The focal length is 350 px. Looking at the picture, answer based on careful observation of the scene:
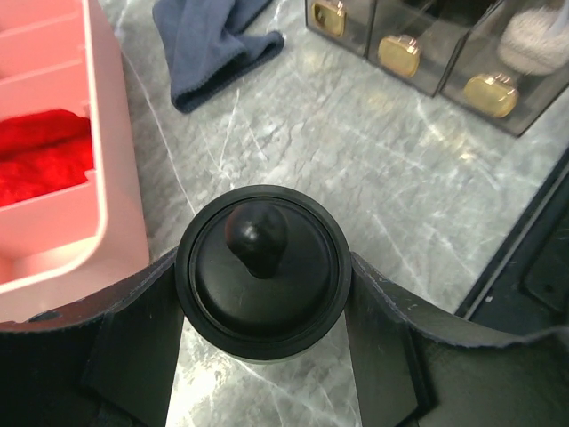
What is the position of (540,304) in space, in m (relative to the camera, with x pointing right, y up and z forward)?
(0.176, -0.061, 0.235)

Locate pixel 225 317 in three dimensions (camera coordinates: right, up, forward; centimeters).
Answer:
(-2.1, -3.7, 12.6)

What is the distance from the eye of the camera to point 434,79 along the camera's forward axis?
303 millimetres

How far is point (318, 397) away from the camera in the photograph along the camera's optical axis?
0.733ft

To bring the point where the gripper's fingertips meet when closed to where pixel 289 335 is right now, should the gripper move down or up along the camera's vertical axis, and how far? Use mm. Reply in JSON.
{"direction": "down", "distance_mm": 28}

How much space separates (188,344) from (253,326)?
0.14m

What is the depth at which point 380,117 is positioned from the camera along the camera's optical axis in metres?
0.31

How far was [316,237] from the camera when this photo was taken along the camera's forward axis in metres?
0.14

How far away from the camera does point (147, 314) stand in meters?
0.10

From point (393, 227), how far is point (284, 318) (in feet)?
0.54

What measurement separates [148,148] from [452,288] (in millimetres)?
278

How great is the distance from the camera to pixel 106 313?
0.253 ft

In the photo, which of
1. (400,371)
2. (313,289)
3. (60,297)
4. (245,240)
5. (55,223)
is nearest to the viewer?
(400,371)

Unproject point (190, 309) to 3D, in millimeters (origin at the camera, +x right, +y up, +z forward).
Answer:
(-32, -33, 121)

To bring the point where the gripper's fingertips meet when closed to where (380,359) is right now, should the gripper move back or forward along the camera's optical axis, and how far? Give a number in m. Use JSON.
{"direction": "back", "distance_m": 0.061}

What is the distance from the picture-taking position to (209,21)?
0.34 metres

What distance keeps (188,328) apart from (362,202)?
0.16 metres

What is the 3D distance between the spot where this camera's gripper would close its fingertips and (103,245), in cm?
10.3

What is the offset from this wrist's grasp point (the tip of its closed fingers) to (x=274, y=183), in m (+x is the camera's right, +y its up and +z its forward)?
(-0.002, 0.044, 0.142)

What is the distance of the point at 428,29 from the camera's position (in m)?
0.28

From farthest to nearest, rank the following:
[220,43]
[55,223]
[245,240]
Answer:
[220,43], [55,223], [245,240]

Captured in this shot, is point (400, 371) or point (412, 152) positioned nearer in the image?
point (400, 371)

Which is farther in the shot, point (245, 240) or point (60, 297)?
point (60, 297)

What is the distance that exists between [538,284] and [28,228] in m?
0.36

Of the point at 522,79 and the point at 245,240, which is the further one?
the point at 522,79

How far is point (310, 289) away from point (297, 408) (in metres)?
0.13

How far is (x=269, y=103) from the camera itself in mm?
327
